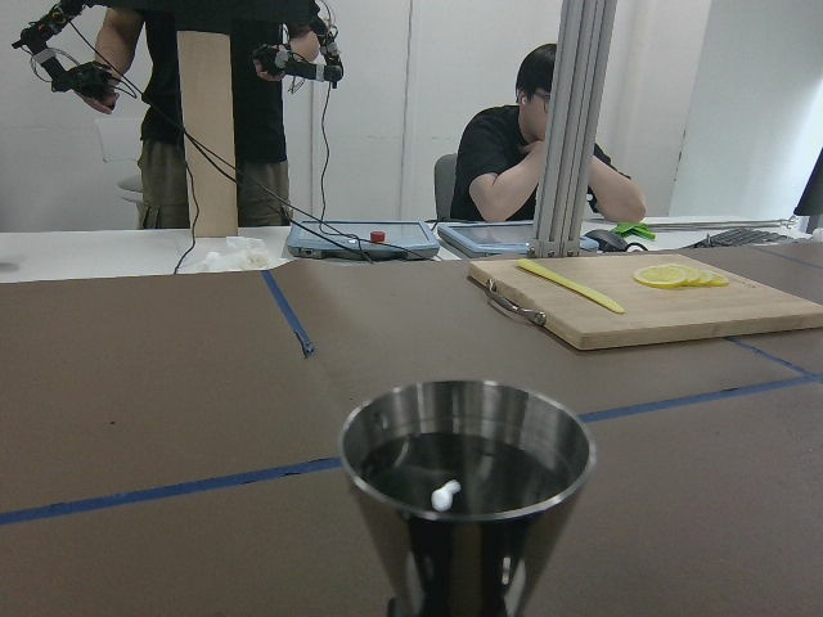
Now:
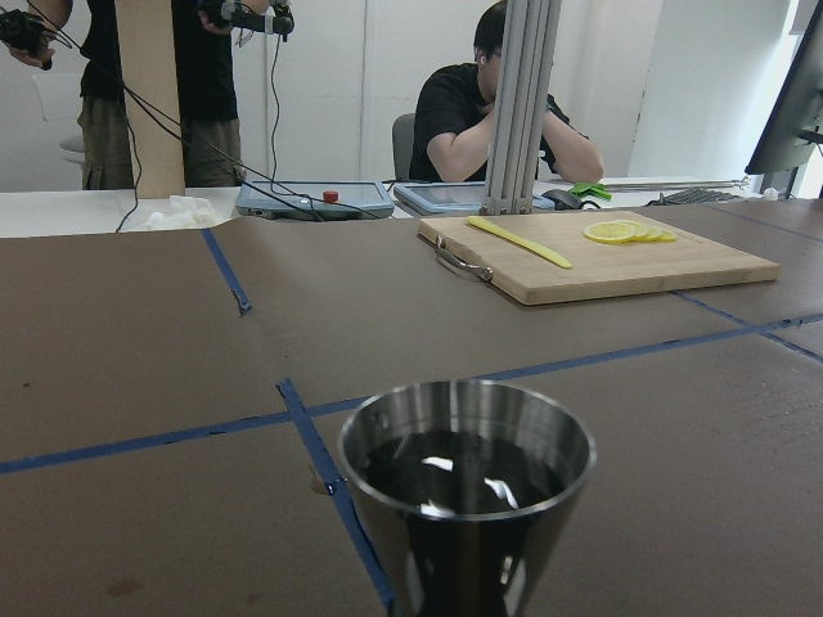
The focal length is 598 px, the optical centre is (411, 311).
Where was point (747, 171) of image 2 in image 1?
[797, 212]
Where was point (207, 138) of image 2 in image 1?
[258, 179]
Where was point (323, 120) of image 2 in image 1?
[366, 160]
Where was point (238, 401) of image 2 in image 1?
[309, 442]
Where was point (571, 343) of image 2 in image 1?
[628, 390]
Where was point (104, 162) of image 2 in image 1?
[161, 202]
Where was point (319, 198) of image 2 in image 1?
[366, 238]
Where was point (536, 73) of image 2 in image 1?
[585, 116]
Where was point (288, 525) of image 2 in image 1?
[366, 567]
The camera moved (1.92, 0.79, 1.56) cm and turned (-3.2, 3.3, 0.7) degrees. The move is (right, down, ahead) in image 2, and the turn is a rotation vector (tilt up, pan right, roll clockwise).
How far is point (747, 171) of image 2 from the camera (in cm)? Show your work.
In image 1: (797, 212)
Lens distortion: small
With the camera's turn undone = (797, 212) rotated by (3.2, -3.3, -0.7) degrees = (752, 177)
Shift in y = 177 − 171 = 6 px, too small to triangulate
Depth ≈ 113.9 cm
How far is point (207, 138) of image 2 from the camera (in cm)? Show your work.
In image 1: (258, 179)
Lens distortion: small
With the camera's turn undone = (258, 179) rotated by (3.2, -3.3, -0.7) degrees = (216, 143)
Shift in x = 216 − 207 = 9 px, too small to triangulate
Depth ≈ 153.9 cm
